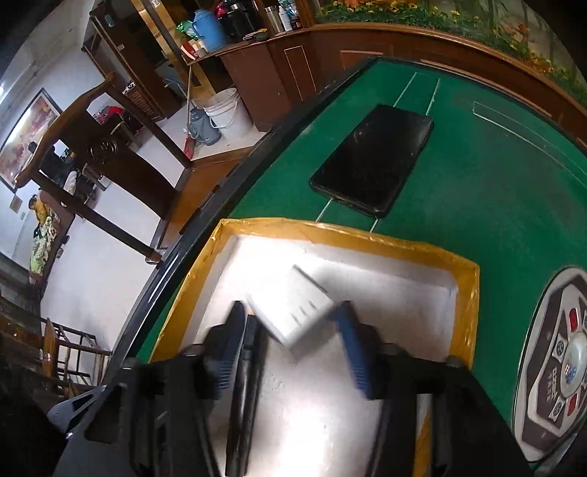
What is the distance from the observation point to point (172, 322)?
151 mm

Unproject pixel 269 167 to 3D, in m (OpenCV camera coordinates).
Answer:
(-0.025, -0.088, 0.235)

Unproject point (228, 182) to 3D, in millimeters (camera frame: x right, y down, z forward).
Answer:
(-70, -70, 232)

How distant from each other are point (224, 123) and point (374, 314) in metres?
1.764

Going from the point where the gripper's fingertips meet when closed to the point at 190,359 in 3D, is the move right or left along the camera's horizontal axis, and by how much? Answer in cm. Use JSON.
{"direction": "left", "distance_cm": 3.5}

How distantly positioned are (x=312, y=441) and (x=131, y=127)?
413.3 centimetres

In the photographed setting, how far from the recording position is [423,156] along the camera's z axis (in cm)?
18.7

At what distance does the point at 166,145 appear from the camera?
64.2 cm

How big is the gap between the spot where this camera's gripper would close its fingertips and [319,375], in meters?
0.052

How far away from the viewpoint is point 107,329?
4.049 feet

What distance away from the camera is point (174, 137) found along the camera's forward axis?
6.895ft

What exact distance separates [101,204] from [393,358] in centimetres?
340.2

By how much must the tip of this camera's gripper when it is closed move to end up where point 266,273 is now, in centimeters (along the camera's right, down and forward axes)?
(-2.1, -1.6, 4.4)

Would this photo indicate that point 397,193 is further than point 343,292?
Yes

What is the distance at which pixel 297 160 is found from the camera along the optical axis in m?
0.228

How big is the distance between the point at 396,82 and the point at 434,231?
0.915ft

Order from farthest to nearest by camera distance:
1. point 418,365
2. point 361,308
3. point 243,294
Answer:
1. point 243,294
2. point 361,308
3. point 418,365

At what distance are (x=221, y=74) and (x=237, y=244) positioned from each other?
1864 mm

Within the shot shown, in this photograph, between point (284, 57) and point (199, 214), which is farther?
point (284, 57)

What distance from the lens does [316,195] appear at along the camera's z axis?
0.201 meters

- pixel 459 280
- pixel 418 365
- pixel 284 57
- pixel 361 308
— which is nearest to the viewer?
pixel 418 365

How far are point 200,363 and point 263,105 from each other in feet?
5.155

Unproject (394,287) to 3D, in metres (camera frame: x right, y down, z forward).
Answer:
(0.070, 0.028, 0.144)

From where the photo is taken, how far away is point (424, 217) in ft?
0.530

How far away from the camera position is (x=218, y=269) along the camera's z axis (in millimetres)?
182

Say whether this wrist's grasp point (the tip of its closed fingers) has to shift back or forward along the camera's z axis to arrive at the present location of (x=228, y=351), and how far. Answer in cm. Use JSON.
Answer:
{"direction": "back", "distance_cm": 5.4}
